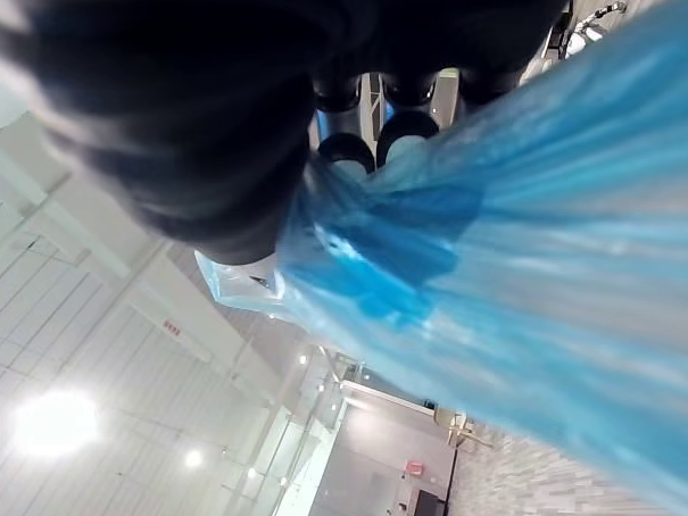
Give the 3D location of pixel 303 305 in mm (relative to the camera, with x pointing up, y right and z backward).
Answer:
(-13, -11, -94)

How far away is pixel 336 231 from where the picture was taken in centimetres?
8.2

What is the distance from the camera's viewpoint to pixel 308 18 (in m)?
0.05

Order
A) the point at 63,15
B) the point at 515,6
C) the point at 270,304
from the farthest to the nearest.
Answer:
the point at 270,304 → the point at 515,6 → the point at 63,15

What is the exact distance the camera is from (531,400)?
74 mm

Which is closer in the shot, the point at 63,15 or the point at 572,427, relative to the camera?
the point at 63,15

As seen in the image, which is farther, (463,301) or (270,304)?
(270,304)

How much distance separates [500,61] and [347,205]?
0.141 ft

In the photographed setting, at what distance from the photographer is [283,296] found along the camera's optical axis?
9.8 cm

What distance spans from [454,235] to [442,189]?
11 mm

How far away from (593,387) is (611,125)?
5.0 centimetres

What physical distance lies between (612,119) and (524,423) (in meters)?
0.07

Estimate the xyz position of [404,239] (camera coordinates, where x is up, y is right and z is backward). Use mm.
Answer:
(4, 14, -79)

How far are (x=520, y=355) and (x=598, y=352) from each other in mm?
14

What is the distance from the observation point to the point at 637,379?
0.204 ft

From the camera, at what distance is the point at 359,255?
8.0 cm

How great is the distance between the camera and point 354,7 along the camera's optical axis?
49 millimetres

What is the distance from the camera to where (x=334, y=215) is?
0.08m

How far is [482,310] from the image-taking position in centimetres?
7.3

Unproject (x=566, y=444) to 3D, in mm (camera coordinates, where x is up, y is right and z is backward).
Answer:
(-40, 48, -73)

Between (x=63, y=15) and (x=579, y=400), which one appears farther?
(x=579, y=400)

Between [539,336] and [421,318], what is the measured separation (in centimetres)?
2.4

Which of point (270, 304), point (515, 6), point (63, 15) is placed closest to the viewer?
point (63, 15)
